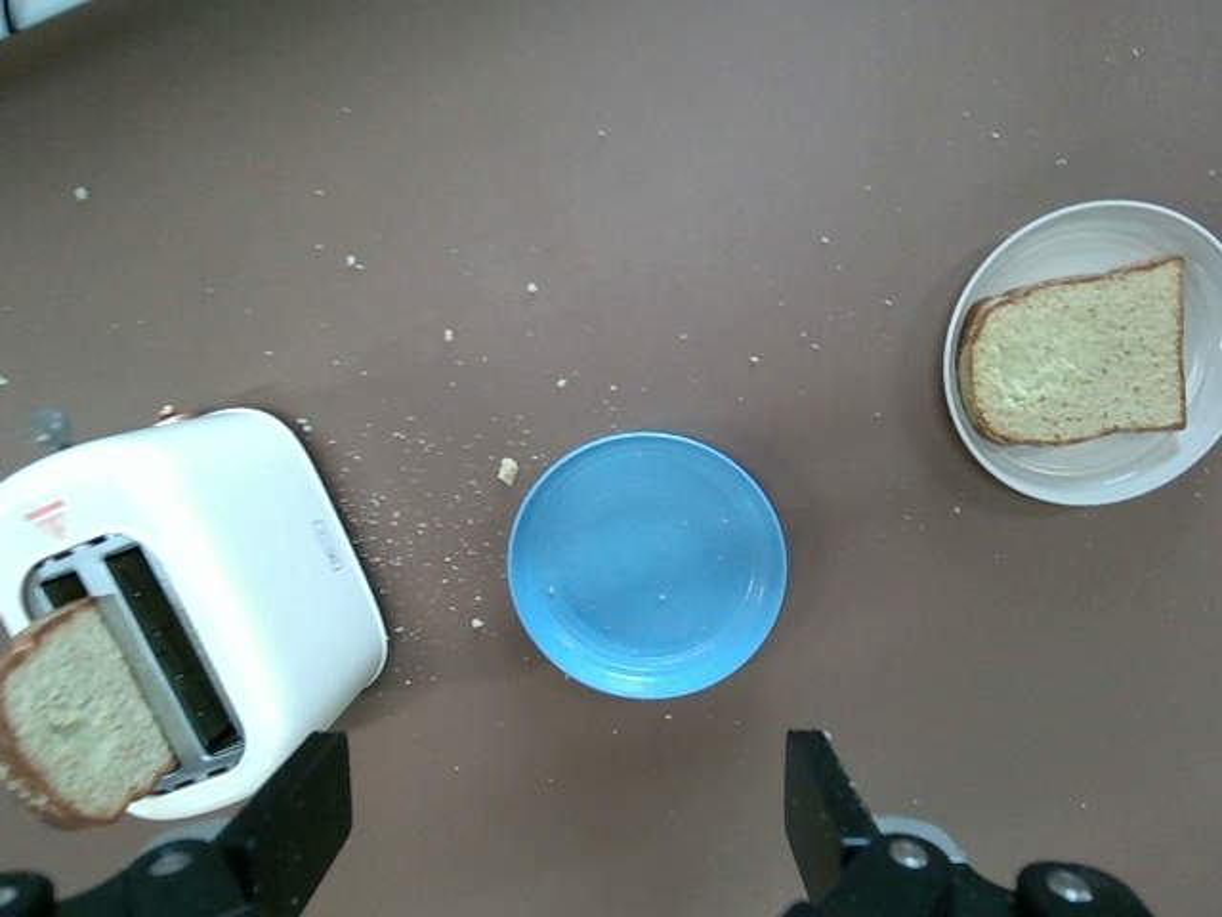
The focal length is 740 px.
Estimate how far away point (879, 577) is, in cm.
54.2
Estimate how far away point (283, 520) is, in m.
0.475
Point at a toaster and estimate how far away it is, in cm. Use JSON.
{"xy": [197, 526], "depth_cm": 40.5}
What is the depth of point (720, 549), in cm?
53.7
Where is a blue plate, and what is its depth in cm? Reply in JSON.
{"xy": [646, 545], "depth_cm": 54.1}
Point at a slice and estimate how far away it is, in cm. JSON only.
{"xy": [1075, 358], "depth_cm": 48.5}
